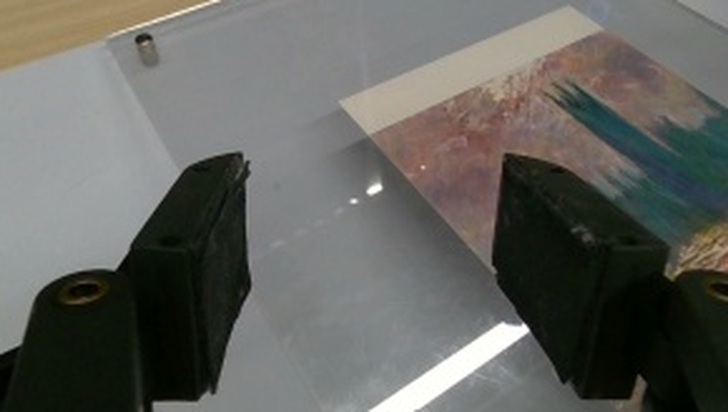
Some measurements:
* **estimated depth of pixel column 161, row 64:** 9.6in
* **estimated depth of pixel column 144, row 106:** 9.1in
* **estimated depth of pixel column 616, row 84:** 9.0in
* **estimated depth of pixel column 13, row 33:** 10.4in
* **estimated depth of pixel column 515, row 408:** 7.7in
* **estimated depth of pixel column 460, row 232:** 7.1in
